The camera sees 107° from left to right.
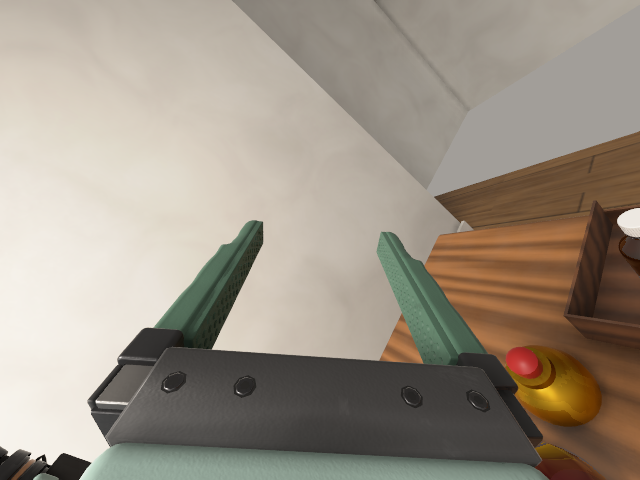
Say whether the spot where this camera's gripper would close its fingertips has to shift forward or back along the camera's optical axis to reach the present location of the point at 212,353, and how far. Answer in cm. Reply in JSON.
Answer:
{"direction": "back", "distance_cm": 11.0}

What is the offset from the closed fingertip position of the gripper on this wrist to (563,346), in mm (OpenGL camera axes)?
(313, -140, -140)

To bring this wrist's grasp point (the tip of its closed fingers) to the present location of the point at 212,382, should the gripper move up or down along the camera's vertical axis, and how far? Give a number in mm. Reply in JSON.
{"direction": "down", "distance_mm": 33}

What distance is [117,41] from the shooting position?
97.3 centimetres

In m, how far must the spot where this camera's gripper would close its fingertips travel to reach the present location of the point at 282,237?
1.002

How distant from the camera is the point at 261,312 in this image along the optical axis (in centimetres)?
108.6

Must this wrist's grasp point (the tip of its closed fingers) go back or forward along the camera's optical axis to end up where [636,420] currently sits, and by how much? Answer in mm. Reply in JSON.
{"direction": "forward", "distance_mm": 65}

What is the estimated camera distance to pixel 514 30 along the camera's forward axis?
208.0 centimetres

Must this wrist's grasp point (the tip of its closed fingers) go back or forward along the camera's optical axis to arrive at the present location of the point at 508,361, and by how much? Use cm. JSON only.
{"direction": "forward", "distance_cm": 11.4}

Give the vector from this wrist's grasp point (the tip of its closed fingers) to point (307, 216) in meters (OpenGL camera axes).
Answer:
(-0.064, 0.117, -1.042)

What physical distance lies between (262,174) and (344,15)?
221.7 centimetres

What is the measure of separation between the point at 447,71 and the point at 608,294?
3.162m

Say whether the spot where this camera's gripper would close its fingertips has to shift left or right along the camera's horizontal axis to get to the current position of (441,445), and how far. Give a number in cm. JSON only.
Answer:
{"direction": "right", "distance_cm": 2.2}

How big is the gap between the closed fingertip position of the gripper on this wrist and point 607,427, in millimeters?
359

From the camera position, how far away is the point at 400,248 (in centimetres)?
14.3

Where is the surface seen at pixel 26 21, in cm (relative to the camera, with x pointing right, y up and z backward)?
(-107.6, 80.1, -87.4)

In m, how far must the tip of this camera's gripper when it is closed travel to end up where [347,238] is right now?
1.125

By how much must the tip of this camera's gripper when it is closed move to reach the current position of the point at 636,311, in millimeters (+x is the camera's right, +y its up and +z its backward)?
(363, -84, -106)

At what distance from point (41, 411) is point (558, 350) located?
1.395 m

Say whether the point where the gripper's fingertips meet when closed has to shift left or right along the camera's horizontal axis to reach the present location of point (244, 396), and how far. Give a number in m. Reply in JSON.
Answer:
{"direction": "left", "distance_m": 0.017}
